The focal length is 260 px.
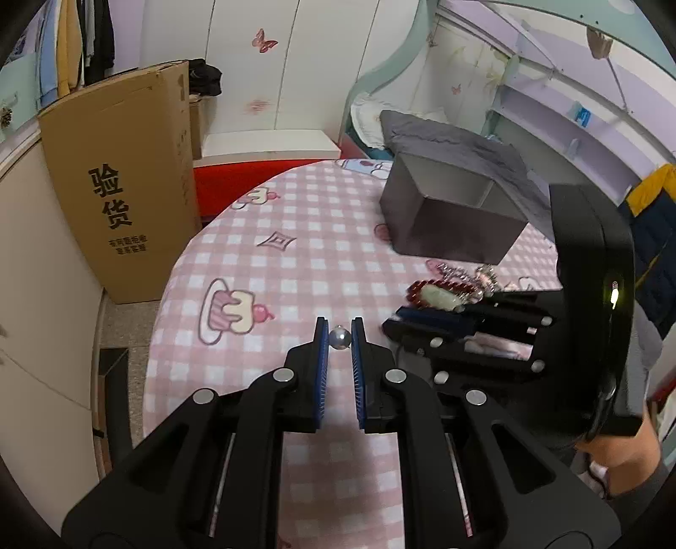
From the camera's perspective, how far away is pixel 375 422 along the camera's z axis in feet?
0.215

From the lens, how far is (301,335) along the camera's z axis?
0.167 m

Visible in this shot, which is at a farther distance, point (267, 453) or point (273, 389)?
point (273, 389)

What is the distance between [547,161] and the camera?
1.225 metres

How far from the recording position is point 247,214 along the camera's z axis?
0.788 feet

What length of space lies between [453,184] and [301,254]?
0.206 m

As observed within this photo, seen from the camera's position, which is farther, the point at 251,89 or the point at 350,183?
the point at 251,89

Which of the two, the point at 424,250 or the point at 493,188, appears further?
the point at 493,188

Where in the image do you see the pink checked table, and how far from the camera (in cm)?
(296, 254), 21.7 cm

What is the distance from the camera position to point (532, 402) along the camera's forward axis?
0.074m

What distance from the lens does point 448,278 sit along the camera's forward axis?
233mm

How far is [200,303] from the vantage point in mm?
165

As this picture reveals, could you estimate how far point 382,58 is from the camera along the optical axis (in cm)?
108.7

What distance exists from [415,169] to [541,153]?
5.656 ft

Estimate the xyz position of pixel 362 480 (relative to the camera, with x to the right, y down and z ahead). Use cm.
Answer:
(1.3, 12.3, 10.7)

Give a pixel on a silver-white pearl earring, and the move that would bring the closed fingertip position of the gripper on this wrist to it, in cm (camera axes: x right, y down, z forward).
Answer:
(339, 338), offset (0.0, 0.1, -1.3)

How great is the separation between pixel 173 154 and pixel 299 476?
2.394 ft

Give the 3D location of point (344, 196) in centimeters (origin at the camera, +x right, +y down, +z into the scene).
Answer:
(0.6, -7.3, 29.3)

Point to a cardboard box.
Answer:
(118, 190)

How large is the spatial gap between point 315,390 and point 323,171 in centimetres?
29.6
